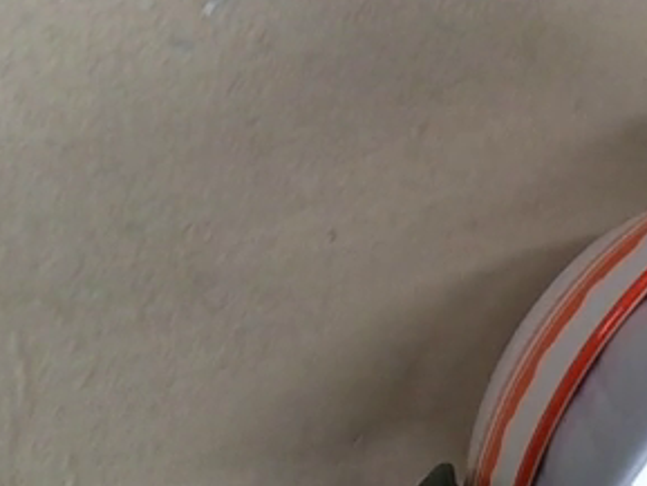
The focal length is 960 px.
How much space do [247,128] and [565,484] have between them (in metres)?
0.081

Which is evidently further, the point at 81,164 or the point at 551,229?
the point at 551,229

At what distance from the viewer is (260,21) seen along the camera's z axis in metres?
0.158

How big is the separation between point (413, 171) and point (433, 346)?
3.3cm

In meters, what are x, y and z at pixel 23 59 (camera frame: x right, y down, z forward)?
(-0.039, -0.025, 0.149)

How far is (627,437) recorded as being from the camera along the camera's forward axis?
0.319 ft

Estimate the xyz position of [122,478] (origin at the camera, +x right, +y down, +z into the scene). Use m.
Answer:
(-0.031, 0.038, 0.165)

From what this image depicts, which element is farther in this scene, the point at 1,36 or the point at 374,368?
the point at 374,368

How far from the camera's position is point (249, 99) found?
0.160 m

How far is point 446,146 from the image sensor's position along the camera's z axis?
0.172m

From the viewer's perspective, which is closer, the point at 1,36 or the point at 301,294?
the point at 1,36

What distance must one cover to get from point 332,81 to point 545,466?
7.9 cm

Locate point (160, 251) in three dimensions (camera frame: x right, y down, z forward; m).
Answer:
(-0.024, 0.002, 0.160)

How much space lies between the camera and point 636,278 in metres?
0.112

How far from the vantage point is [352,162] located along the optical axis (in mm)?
167

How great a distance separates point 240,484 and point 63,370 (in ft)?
0.115

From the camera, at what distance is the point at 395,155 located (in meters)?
0.169

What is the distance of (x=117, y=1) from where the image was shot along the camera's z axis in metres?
0.151

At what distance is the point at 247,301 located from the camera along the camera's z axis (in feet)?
0.544

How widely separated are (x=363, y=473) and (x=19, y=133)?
80 millimetres
